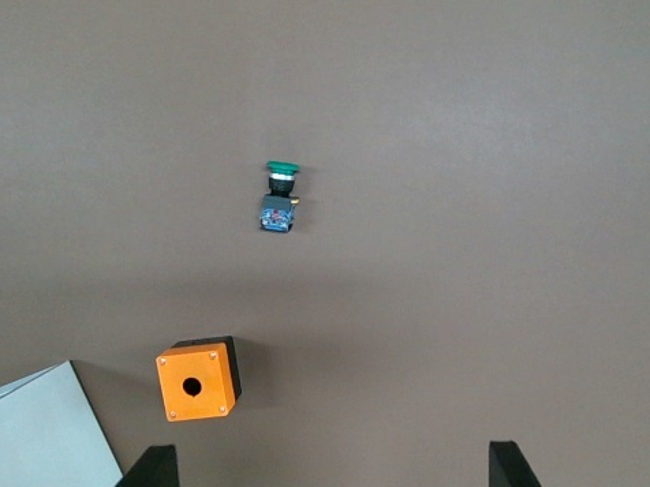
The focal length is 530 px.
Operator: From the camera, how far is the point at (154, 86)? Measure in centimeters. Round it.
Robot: 64 centimeters
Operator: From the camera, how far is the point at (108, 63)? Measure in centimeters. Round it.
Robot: 64 centimeters
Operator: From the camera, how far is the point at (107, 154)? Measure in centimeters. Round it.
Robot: 65 centimeters
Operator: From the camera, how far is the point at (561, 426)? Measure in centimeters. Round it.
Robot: 63 centimeters
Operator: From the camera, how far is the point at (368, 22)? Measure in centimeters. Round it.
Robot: 60 centimeters
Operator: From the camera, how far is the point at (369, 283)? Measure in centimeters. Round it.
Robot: 63 centimeters
